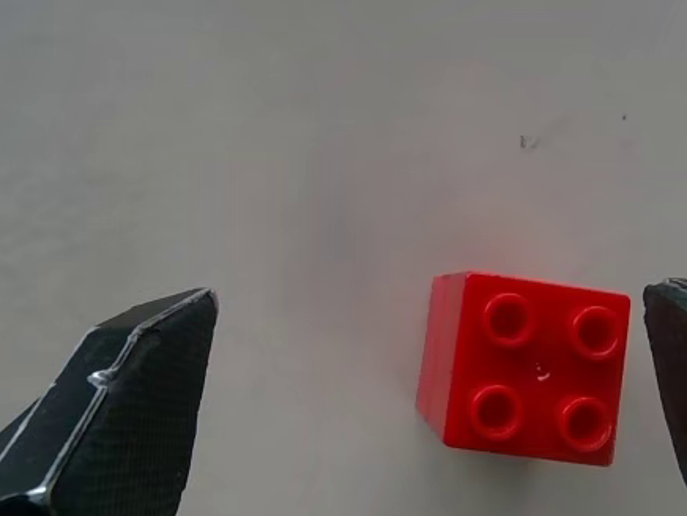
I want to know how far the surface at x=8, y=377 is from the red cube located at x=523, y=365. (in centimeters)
about 10.4 cm

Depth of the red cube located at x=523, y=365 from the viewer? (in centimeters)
about 10.6 cm

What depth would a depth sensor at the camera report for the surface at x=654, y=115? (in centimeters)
about 13.8 cm

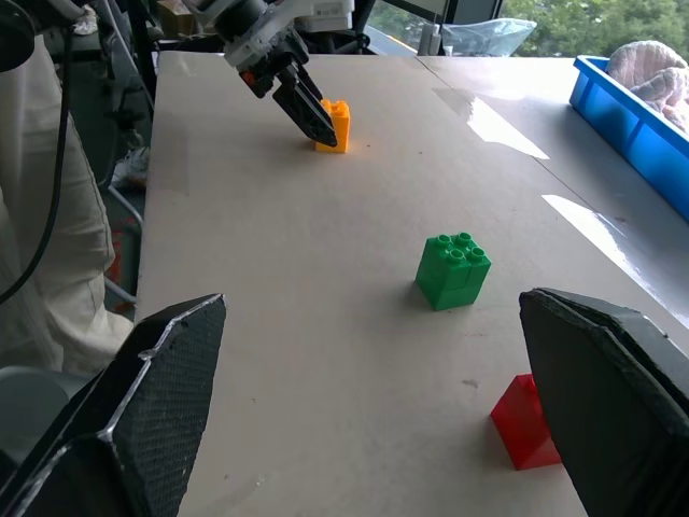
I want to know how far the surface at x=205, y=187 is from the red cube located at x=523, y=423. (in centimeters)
about 28.4 cm

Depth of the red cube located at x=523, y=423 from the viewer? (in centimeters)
about 19.4 cm

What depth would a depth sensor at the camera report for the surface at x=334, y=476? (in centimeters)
about 19.2 cm

